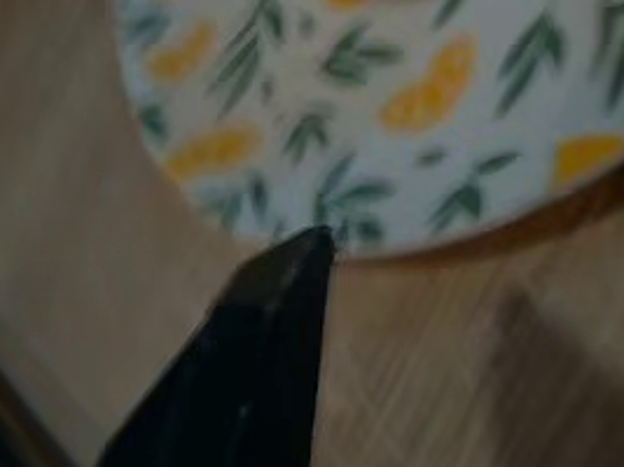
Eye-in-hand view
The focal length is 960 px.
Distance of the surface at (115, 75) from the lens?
21 cm
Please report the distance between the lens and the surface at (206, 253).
17 cm
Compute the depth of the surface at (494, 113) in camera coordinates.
13 cm
